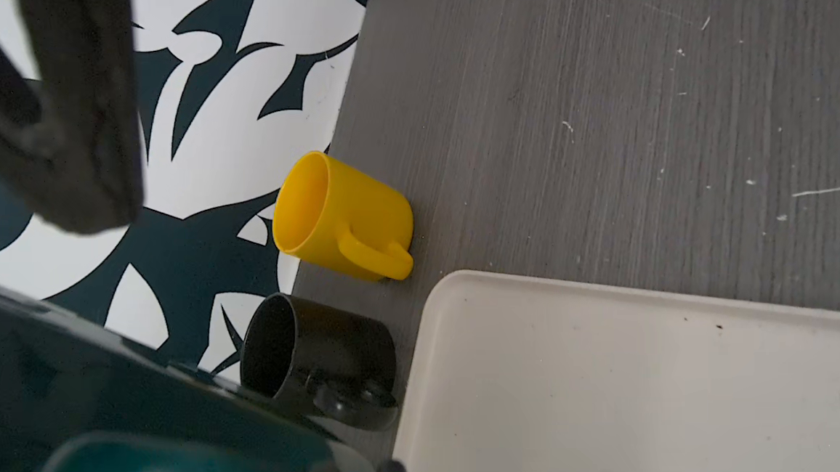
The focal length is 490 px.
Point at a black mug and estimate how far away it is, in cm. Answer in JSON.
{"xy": [315, 355], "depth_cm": 34.4}
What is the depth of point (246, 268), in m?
0.57
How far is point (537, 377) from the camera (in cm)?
29.3
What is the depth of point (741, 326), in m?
0.22
